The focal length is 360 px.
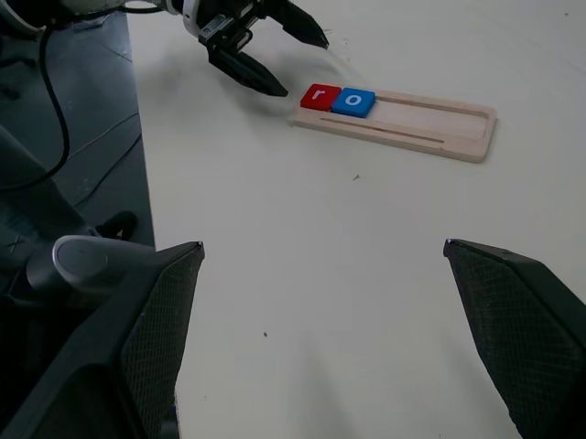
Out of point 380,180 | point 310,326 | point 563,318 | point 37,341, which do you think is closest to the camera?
point 563,318

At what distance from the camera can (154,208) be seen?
0.303 meters

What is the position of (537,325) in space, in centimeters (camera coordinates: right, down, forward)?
(4.6, 2.0, 6.7)

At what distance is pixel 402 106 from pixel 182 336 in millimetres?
296

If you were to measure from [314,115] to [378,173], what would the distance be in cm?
8.8

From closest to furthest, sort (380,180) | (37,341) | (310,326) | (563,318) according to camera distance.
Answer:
(563,318) < (310,326) < (380,180) < (37,341)

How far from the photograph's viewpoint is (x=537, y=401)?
66 mm

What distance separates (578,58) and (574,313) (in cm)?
36.2

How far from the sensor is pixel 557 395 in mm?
61

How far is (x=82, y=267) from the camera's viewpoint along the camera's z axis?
1.376ft

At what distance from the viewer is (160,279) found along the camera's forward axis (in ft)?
0.242

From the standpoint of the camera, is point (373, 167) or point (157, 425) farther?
point (373, 167)

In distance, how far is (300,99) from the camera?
1.169 feet

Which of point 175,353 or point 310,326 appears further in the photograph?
point 310,326

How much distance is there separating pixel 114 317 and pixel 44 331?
383mm

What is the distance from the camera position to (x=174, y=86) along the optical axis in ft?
1.358

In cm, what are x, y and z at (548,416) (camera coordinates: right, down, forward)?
(4.6, 3.5, 6.3)

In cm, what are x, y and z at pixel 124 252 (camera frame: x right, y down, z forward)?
(-21.6, 4.6, 47.5)

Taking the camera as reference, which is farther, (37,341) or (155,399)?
(37,341)

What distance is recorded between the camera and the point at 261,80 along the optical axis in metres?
0.331

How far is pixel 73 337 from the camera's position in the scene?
0.198 ft

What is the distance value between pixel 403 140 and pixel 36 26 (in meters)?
0.360

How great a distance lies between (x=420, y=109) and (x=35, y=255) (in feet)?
1.446
